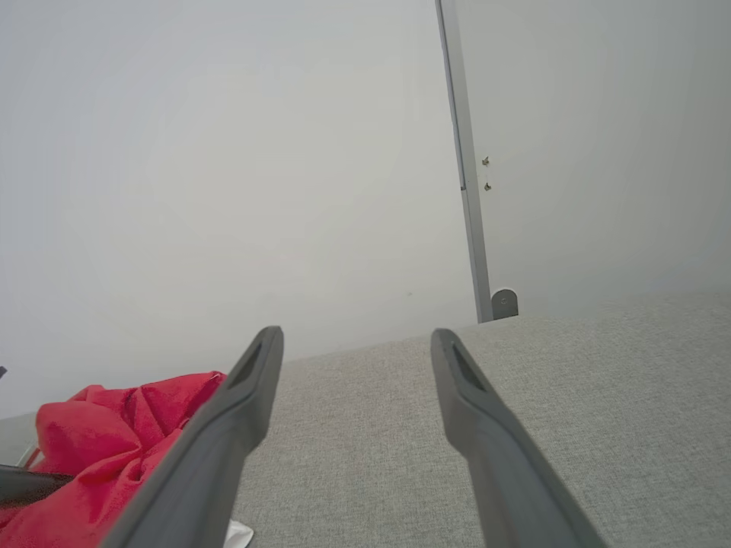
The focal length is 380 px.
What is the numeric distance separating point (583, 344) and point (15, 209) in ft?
2.399

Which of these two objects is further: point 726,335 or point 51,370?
point 51,370

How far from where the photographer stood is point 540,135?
0.584m

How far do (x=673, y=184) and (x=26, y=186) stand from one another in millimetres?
982

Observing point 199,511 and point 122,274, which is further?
point 122,274

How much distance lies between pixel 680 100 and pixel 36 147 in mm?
924

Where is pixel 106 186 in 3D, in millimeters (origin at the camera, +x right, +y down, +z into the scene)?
(-363, -123, 508)

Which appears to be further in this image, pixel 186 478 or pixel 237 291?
pixel 237 291

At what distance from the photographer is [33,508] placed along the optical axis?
19.9 cm

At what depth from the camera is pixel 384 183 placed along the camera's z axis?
53.2 centimetres

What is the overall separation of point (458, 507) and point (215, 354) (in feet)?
1.689

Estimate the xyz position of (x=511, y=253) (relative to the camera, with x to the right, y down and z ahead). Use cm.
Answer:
(25.1, -3.6, 66.2)

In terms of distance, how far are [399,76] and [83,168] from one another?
17.49 inches

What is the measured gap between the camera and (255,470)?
263mm

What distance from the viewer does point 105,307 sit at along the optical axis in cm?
58.0

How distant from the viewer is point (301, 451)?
27.0 centimetres

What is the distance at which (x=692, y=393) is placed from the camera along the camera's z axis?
9.76 inches

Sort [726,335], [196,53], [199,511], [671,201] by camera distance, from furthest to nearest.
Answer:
[671,201] → [196,53] → [726,335] → [199,511]

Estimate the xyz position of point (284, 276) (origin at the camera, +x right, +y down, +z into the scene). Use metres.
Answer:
(-0.127, 0.005, 0.583)

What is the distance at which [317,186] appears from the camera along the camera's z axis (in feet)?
1.739

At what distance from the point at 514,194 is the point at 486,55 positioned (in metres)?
0.213

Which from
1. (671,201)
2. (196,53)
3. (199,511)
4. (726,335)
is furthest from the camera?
(671,201)

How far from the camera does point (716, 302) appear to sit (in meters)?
0.336
